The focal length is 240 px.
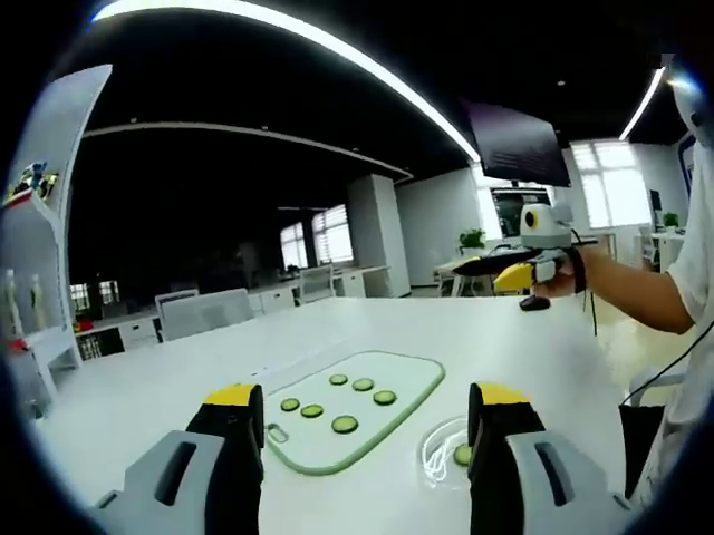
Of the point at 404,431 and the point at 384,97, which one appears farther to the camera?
the point at 384,97

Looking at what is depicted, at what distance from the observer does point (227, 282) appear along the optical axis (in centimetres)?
343.5

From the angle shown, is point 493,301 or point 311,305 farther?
point 311,305

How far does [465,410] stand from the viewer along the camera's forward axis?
23.5cm

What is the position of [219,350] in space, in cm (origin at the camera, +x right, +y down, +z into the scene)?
(-42.7, 23.2, 57.4)

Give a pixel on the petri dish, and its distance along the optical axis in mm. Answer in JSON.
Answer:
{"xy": [451, 450], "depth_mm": 175}

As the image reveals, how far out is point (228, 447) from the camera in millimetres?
51

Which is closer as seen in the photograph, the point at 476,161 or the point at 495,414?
the point at 495,414

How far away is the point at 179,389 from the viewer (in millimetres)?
325

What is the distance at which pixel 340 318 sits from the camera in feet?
2.728

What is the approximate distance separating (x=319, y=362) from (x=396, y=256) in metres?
4.353

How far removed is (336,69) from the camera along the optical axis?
5.971 ft

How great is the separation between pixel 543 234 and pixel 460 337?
29.3 centimetres

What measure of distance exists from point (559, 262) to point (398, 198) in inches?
218.54

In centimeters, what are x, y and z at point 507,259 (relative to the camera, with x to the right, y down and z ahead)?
(21.7, -1.9, 31.1)

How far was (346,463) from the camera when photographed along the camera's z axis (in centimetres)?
18.0

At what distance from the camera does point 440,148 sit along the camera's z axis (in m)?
4.006

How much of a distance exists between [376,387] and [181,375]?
0.462m
